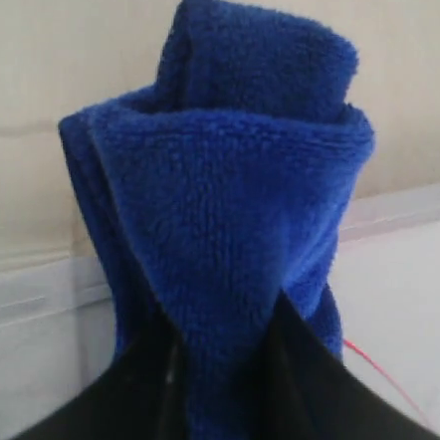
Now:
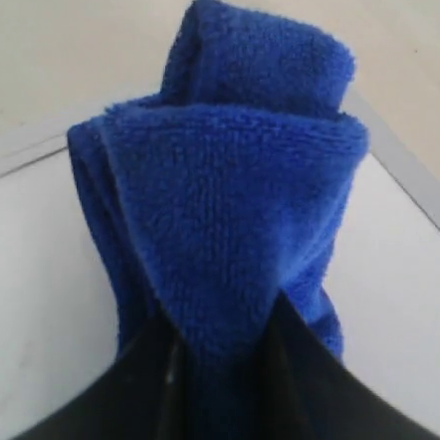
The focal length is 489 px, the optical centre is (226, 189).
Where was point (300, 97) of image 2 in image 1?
moved
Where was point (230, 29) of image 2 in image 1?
moved
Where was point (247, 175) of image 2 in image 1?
moved
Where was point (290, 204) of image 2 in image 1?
moved
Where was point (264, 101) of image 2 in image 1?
moved
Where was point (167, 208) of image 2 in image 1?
moved
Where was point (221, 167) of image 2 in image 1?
moved
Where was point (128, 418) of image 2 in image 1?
on the gripper
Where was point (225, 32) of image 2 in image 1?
moved
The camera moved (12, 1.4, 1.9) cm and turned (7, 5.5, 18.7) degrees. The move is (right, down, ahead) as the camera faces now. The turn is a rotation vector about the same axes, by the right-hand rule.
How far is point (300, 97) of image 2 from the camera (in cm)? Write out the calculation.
Same point in image 1: it moved, so can't triangulate
Depth by eye ≈ 10.1 cm
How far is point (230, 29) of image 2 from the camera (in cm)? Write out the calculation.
Same point in image 1: it moved, so can't triangulate
Depth by eye ≈ 9.7 cm
